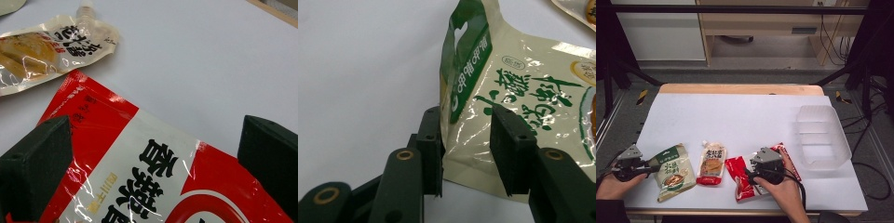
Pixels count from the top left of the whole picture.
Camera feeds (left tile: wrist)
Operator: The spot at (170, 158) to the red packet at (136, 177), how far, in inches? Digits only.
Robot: 1.2
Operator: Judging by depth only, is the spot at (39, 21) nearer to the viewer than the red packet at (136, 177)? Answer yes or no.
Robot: No.
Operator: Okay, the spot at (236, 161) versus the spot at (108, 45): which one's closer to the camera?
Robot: spot at (236, 161)
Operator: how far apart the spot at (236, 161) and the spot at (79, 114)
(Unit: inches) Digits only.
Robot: 5.0
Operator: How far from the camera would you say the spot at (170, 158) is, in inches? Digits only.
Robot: 5.9
